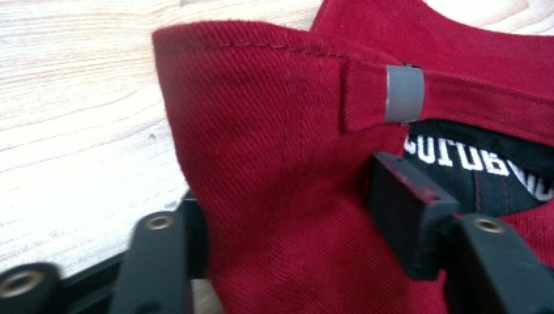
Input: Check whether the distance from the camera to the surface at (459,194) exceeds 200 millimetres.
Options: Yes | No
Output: No
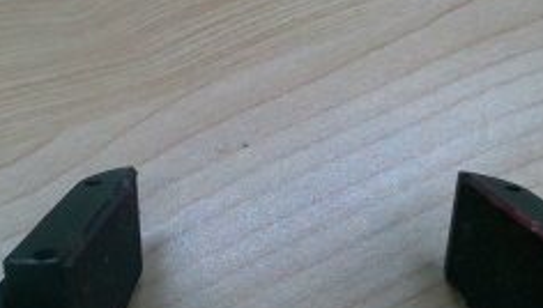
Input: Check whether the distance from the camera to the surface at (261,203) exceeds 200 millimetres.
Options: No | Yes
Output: No
